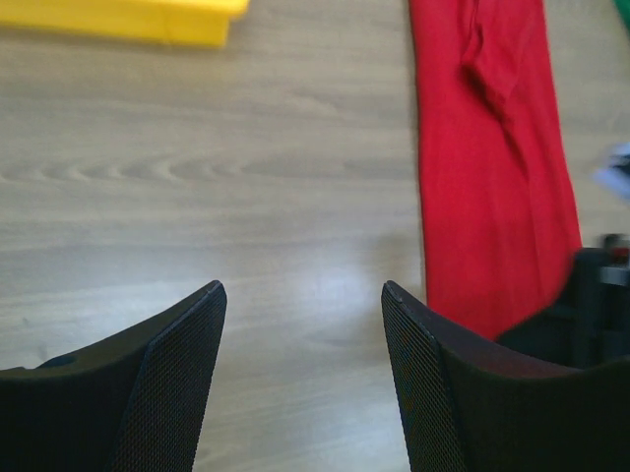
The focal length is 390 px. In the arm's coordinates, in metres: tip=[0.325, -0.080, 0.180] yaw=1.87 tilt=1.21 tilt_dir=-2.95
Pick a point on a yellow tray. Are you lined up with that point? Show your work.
Yellow tray: at (169, 22)
Going straight down, the gripper lands at: (248, 328)
Error right in the image ≈ -0.082 m
Error up in the image ≈ 0.235 m
Image right, in the arm's axes = (cos(yaw), sin(yaw)) = (cos(1.87), sin(1.87)) = (-0.295, 0.956)
Image up, in the arm's axes = (-sin(yaw), cos(yaw)) = (-0.956, -0.295)
Move = error right · image right + error up · image up = -0.082 · (-0.295, 0.956) + 0.235 · (-0.956, -0.295) = (-0.200, -0.148) m
Goal = tip + move = (0.325, -0.080) + (-0.200, -0.148) = (0.125, -0.228) m
Length of the move = √((-0.200)² + (-0.148)²) = 0.249 m
Lined up (within 0.02 m)? 0.249 ≥ 0.02, so no
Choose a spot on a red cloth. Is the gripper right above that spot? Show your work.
Red cloth: at (499, 215)
Going straight down, the gripper lands at: (248, 328)
Error right in the image ≈ 0.245 m
Error up in the image ≈ 0.118 m
Image right, in the arm's axes = (cos(yaw), sin(yaw)) = (cos(1.87), sin(1.87)) = (-0.295, 0.956)
Image up, in the arm's axes = (-sin(yaw), cos(yaw)) = (-0.956, -0.295)
Move = error right · image right + error up · image up = 0.245 · (-0.295, 0.956) + 0.118 · (-0.956, -0.295) = (-0.185, 0.199) m
Goal = tip + move = (0.325, -0.080) + (-0.185, 0.199) = (0.140, 0.119) m
Length of the move = √((-0.185)² + 0.199²) = 0.272 m
Lined up (within 0.02 m)? 0.272 ≥ 0.02, so no
